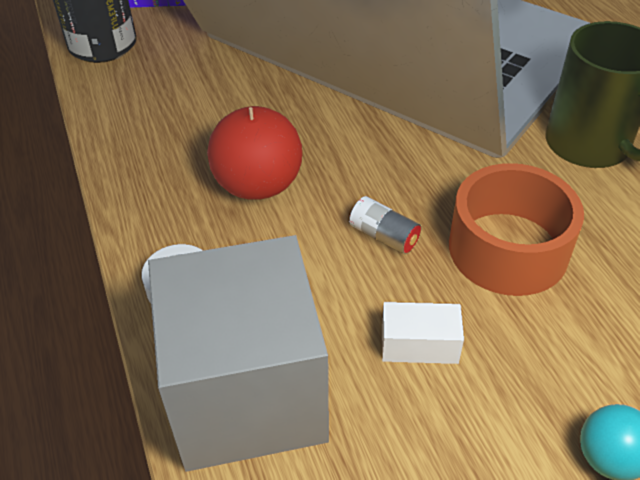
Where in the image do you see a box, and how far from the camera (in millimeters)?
(239, 352), 407 millimeters

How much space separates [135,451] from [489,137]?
34.19 inches

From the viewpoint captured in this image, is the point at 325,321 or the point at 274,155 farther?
the point at 274,155

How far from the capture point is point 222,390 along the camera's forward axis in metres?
0.41

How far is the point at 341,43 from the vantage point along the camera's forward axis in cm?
63.1

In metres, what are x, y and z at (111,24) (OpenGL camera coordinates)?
(-0.201, 0.208, -0.731)

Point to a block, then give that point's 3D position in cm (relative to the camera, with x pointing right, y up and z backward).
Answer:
(422, 333), at (6.8, -6.2, -50.0)

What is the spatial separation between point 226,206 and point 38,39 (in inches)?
65.95

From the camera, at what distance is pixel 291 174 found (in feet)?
1.96

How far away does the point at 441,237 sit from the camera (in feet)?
1.95

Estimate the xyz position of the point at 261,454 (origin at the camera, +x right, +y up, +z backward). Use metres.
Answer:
(-0.036, -0.133, -0.470)

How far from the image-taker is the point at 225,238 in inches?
23.52

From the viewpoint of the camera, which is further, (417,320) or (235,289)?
(417,320)

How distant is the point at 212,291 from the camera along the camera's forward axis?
1.428 feet

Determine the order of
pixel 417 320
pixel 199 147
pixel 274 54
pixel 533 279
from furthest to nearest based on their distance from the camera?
pixel 274 54
pixel 199 147
pixel 533 279
pixel 417 320

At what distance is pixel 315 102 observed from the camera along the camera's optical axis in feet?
2.34

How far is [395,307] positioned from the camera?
1.689 feet

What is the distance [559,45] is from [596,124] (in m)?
0.17

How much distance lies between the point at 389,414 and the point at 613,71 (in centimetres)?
31.2
